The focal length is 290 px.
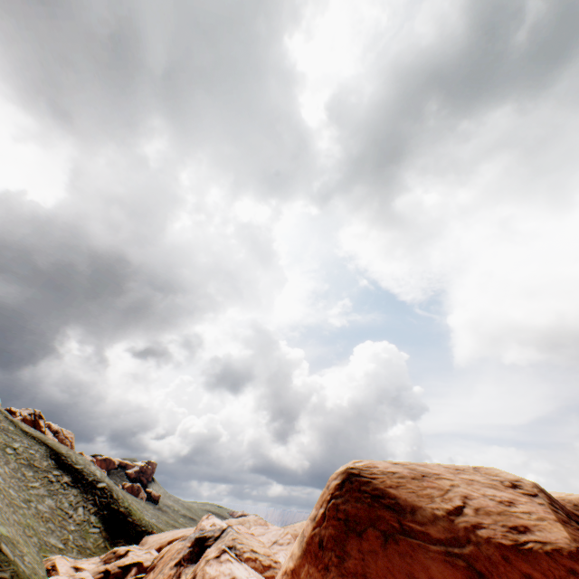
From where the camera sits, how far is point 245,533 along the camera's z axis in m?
20.9

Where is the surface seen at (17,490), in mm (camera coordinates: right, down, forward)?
(-63035, 46673, 67125)

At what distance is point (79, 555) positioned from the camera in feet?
101

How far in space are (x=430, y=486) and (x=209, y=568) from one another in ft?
31.4

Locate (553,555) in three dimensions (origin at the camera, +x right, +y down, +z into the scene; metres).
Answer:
(7.68, 7.76, 8.43)

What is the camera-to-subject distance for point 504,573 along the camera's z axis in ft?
26.7

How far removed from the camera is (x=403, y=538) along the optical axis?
920cm

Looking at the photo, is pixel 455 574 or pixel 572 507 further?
pixel 572 507

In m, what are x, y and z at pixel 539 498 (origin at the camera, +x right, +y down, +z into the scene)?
(9.88, 8.27, 11.44)

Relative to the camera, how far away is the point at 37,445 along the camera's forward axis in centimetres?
4138

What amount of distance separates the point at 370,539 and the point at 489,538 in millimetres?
3626

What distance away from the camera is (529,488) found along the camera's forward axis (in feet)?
40.2

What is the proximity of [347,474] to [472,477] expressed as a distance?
6.36 m

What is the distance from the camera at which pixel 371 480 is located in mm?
11203

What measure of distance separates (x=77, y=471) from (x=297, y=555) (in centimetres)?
4653

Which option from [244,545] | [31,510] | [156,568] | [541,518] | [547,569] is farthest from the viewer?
[31,510]

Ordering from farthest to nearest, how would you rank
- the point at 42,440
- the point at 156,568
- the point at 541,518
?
the point at 42,440
the point at 156,568
the point at 541,518

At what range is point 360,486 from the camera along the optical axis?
434 inches

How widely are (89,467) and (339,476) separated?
50.7 m

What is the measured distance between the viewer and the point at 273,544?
23594 millimetres

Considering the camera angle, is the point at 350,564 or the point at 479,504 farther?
the point at 479,504

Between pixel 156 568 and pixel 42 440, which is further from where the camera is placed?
pixel 42 440

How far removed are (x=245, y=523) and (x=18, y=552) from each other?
21.4m
